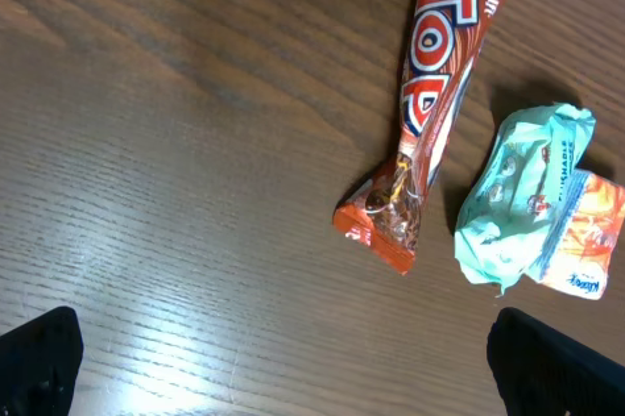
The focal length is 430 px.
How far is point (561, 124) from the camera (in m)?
0.238
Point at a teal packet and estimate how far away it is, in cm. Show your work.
Pixel: (510, 211)
Edge pixels: (478, 282), (557, 104)
Apparent size = √((557 − 478)² + (282 − 104)²) = 195 px
Actual size ≈ 11.2 cm
Distance from the camera = focal length × actual size / apparent size = 430 × 11.2 / 195 = 24.7 cm
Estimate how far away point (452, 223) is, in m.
0.275
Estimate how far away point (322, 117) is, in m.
0.246
